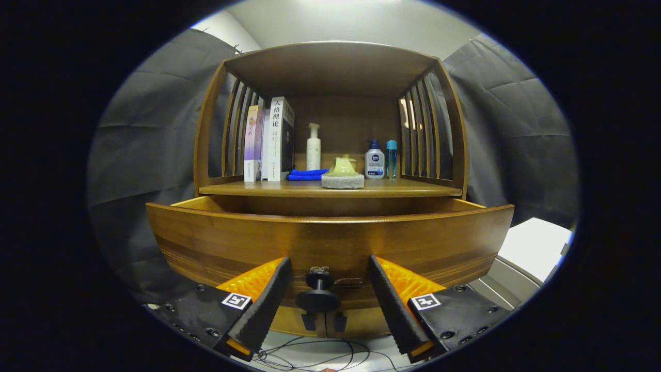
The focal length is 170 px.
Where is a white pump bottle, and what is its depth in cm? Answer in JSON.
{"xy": [313, 151], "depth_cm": 49.5}
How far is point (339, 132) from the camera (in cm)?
58.6
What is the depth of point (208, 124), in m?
0.26
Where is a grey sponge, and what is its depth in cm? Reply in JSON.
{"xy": [331, 181], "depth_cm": 27.8}
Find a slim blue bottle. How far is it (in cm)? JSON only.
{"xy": [391, 145], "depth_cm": 50.0}
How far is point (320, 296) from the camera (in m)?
0.10
